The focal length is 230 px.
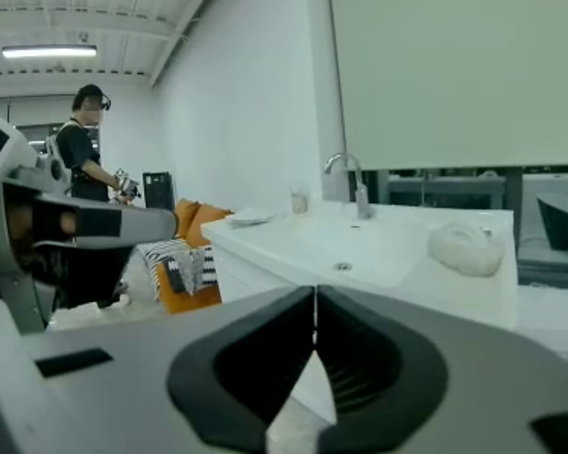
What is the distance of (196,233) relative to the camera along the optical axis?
1.861 meters

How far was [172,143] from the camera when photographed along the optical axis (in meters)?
2.971

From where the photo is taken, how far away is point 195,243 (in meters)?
1.830

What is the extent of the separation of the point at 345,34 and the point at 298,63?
0.979 feet

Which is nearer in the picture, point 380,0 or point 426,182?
point 380,0

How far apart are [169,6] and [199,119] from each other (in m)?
1.439

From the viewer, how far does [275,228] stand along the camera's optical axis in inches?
36.89

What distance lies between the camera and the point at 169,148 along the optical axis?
3145 millimetres

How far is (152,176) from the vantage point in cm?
312.1

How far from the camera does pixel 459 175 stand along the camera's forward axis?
1173 millimetres

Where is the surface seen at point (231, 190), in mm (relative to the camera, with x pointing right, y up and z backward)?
(-411, 273, -1762)

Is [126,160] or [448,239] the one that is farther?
[126,160]

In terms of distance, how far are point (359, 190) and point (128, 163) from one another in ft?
13.957

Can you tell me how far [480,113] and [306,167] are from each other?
2.633ft

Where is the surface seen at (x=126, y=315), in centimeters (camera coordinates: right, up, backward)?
(-117.1, -70.6, -160.7)

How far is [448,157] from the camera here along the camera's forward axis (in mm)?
708

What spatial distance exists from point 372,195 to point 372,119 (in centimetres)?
51.3

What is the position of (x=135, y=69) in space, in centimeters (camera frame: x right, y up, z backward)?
(-275.9, 256.6, -309.0)

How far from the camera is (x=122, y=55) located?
2.543 m

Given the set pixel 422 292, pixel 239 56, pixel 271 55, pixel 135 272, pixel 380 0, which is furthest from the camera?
pixel 135 272

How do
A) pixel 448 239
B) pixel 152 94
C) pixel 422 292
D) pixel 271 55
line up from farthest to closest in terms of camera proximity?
pixel 152 94
pixel 271 55
pixel 448 239
pixel 422 292

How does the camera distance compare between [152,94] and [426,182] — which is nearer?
[426,182]

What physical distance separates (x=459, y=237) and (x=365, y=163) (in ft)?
2.240
